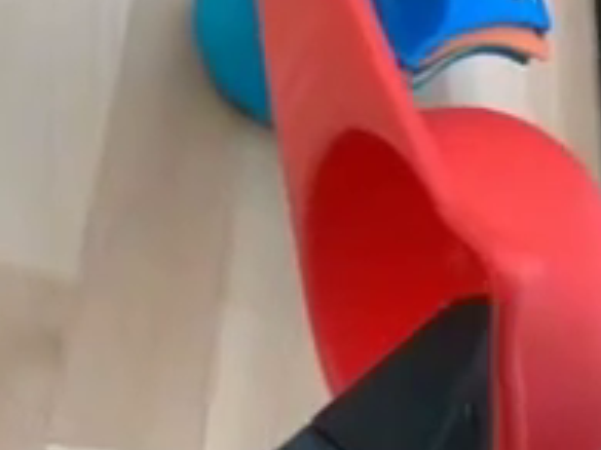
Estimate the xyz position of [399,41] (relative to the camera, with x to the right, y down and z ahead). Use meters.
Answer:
(0.035, -0.063, 0.340)

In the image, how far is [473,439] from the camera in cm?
8.2

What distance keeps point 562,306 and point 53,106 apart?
9.87 inches

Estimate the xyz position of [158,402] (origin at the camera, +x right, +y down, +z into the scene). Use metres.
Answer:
(-0.041, 0.053, 0.320)

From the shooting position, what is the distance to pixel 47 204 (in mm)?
324

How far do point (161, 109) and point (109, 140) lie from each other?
23mm

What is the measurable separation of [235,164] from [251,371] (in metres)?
0.074

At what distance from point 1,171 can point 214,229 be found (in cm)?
6.9

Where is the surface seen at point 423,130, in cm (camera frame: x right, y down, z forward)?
(1.6, -1.2, 12.2)

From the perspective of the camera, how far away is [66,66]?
343mm

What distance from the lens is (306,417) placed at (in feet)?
1.129

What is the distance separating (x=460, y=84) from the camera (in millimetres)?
440

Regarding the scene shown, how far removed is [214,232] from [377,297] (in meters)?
0.200

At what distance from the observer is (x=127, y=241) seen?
33.3 centimetres

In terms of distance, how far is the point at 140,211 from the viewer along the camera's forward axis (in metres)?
0.339

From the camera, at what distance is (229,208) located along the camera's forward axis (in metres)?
0.356

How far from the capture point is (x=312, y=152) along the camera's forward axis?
0.490ft

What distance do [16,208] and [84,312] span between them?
37 mm
